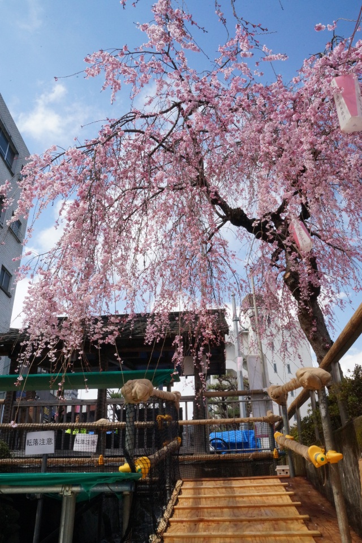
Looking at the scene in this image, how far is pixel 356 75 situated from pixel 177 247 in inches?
129

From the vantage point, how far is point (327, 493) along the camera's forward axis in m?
3.73

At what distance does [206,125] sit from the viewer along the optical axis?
5816 mm

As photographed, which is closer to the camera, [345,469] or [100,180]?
[345,469]

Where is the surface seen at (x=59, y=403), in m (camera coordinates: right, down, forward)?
(-2.57, 2.80, 8.48)

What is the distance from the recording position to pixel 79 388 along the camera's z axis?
23.5ft

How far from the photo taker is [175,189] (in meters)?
5.97

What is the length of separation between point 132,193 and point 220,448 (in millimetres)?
6163

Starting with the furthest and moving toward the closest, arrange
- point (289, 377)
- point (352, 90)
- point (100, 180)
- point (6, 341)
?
point (289, 377)
point (6, 341)
point (100, 180)
point (352, 90)

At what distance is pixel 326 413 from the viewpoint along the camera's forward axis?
2779 millimetres

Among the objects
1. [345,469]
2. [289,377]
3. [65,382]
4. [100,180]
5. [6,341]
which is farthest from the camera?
[289,377]

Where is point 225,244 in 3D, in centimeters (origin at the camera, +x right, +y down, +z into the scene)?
(72, -45, 652)

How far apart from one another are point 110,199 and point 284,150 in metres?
2.60

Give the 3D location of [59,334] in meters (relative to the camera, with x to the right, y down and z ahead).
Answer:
(-1.93, 1.00, 6.38)

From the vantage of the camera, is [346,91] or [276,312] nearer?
[346,91]

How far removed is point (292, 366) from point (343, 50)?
29.5 m

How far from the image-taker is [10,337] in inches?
385

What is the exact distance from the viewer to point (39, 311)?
531cm

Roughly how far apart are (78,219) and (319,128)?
3.77 metres

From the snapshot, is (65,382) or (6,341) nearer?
(65,382)

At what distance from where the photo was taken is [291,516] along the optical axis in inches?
129

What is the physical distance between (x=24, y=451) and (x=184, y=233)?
546cm

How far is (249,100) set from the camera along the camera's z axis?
19.2 feet
